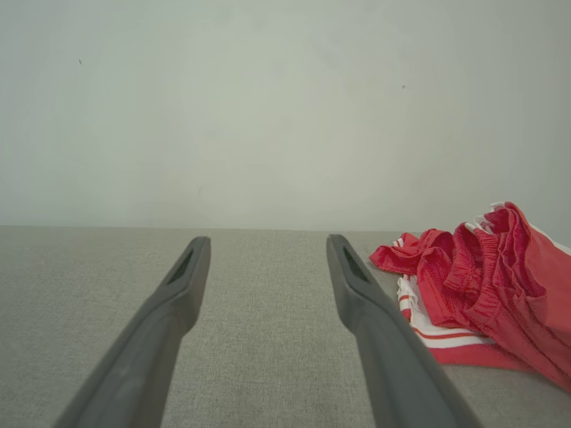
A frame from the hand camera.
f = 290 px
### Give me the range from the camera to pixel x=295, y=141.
Around 55.8 centimeters.

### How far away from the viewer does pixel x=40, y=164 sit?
57.4 centimeters or so.

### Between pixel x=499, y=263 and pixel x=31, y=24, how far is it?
They're about 75.8 centimeters apart.

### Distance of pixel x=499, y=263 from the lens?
The depth is 24.6 centimeters.

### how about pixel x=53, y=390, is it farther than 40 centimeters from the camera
no

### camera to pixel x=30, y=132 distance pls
Roughly 55.1 centimeters.

